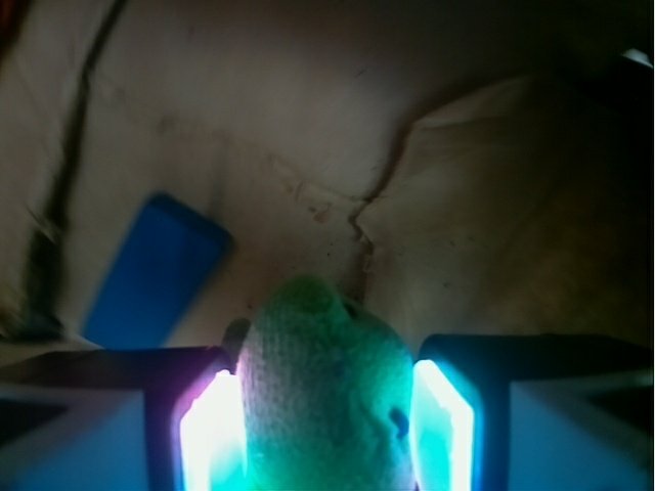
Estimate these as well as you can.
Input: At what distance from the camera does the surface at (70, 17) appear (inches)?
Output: Roughly 3.6 in from the viewpoint.
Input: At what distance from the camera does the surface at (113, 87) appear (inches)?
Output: Roughly 4.0 in from the viewpoint.
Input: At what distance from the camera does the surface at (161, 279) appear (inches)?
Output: Roughly 4.8 in from the viewpoint.
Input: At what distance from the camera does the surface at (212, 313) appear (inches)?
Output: Roughly 5.1 in from the viewpoint.
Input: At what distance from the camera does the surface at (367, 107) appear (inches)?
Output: Roughly 4.2 in from the viewpoint.
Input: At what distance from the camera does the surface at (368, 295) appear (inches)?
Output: Roughly 5.3 in from the viewpoint.
